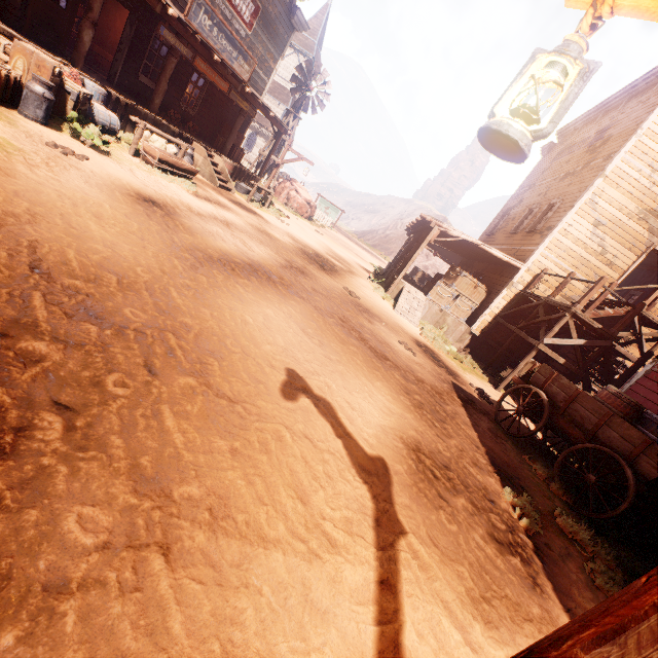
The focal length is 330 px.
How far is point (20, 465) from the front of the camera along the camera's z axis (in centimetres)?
157

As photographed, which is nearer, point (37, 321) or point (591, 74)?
point (591, 74)

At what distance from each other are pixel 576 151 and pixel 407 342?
14.9 m

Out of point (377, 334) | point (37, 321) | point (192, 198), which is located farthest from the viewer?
point (192, 198)

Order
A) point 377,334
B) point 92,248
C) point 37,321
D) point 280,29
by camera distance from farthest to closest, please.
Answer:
point 280,29, point 377,334, point 92,248, point 37,321

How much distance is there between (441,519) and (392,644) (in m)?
1.45

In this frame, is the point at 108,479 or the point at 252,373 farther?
the point at 252,373

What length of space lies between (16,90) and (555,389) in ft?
39.2

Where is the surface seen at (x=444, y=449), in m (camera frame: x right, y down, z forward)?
(1.60, 1.67, 4.55)

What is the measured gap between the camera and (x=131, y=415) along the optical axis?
2.15 meters

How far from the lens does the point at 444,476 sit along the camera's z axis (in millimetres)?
3916

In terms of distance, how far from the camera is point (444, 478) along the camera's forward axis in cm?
388

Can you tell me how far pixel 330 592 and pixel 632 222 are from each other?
645 inches

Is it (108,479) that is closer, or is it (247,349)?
(108,479)

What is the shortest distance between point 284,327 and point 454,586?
137 inches

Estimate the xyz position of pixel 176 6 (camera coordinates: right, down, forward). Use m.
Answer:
(-5.20, -10.97, 11.20)

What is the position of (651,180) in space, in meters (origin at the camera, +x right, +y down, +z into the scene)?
(11.67, -5.38, 11.91)

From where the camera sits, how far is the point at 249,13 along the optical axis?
1350cm

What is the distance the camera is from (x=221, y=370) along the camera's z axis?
312cm

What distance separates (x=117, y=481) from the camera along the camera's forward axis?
1.76 meters

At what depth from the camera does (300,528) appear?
7.09 feet

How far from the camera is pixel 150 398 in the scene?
2.37 meters

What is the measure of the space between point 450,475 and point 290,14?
20.0 meters
